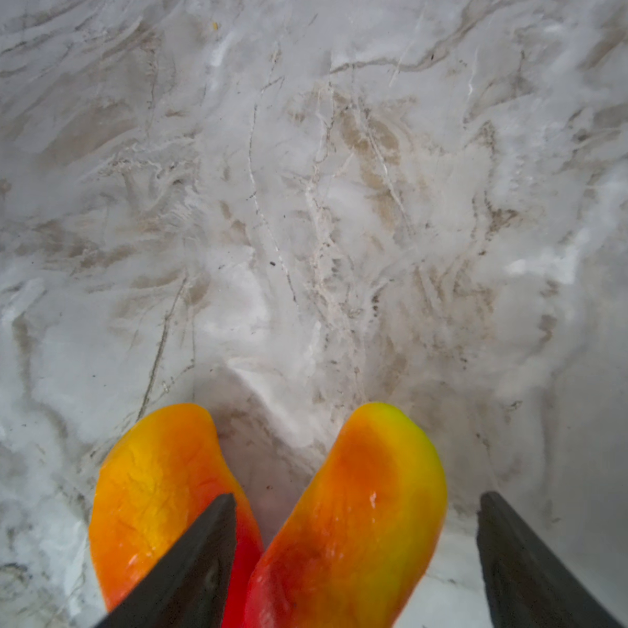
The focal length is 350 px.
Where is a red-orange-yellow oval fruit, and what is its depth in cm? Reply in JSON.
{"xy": [342, 565], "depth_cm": 9.5}
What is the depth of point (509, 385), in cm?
13.4
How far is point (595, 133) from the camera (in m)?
0.146
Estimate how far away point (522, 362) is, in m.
0.135
